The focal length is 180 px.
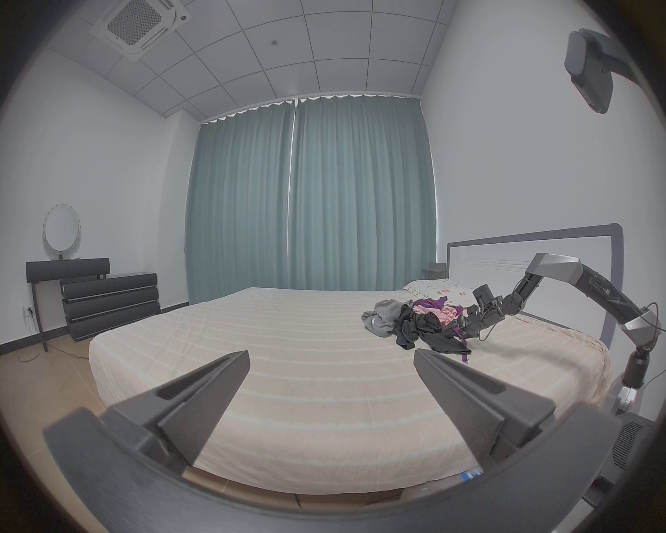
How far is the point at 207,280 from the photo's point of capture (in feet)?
7.084

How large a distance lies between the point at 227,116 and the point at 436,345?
3583 mm

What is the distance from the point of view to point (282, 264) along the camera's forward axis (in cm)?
202.1

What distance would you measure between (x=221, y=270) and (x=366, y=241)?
1.856 m

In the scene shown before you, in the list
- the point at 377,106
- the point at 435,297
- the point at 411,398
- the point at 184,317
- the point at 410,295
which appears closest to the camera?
the point at 411,398

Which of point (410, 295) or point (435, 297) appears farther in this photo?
point (410, 295)

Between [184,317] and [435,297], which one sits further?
[435,297]

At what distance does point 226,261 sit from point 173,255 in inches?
33.07

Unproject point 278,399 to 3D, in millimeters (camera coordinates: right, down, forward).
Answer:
(-122, 299, 338)

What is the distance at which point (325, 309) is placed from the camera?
3.502ft

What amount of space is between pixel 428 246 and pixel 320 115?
214.1cm

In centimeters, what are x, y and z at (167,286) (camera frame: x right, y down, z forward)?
(-222.6, 27.1, 188.0)

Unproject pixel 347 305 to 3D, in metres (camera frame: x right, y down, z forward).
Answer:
(0.098, 0.255, 1.178)

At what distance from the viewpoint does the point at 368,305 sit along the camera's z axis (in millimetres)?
1154

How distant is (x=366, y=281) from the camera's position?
77.02 inches

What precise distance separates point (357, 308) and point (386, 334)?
409 mm

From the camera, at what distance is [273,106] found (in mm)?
1934

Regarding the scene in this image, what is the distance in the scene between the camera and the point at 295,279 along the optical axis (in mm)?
2021

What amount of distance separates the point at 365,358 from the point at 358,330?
212 millimetres

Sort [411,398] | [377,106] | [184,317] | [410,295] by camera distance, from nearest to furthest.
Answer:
[411,398]
[184,317]
[410,295]
[377,106]

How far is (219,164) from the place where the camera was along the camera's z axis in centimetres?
204.6

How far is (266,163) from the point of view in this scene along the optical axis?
1977mm

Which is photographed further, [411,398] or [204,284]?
[204,284]
